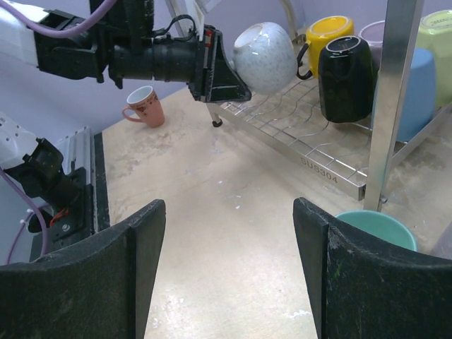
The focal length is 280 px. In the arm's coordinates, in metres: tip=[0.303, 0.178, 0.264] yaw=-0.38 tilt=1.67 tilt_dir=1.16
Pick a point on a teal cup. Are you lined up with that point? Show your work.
Teal cup: pixel (377, 224)
Where the gripper would land, going straight down: (297, 331)
Error right in the image ≈ 0.116 m
Error up in the image ≈ 0.090 m
Image right, in the arm's axes = (cos(yaw), sin(yaw)) = (cos(-0.38), sin(-0.38)) = (0.929, -0.371)
Image up, in the arm's axes = (-sin(yaw), cos(yaw)) = (0.371, 0.929)
Move = error right × image right + error up × image up = 0.116 × (0.929, -0.371) + 0.090 × (0.371, 0.929) = (0.141, 0.041) m
Target = tip + move = (0.303, 0.178) + (0.141, 0.041) = (0.444, 0.219) m
Distance to move = √(0.141² + 0.041²) = 0.147 m
Lined up (within 0.02 m)? 0.147 ≥ 0.02, so no
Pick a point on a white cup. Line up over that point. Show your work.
White cup: pixel (264, 59)
Where the gripper would land, going straight down: (297, 331)
Error right in the image ≈ 0.030 m, after correcting for the viewing angle (in raw pixels, the point is left of the landing spot)
Error up in the image ≈ 0.305 m
Image right, in the arm's axes = (cos(yaw), sin(yaw)) = (cos(-0.38), sin(-0.38)) = (0.929, -0.371)
Image up, in the arm's axes = (-sin(yaw), cos(yaw)) = (0.371, 0.929)
Move = error right × image right + error up × image up = 0.030 × (0.929, -0.371) + 0.305 × (0.371, 0.929) = (0.141, 0.272) m
Target = tip + move = (0.303, 0.178) + (0.141, 0.272) = (0.444, 0.450) m
Distance to move = √(0.141² + 0.272²) = 0.306 m
Lined up to begin with (within 0.02 m)? 0.306 ≥ 0.02, so no
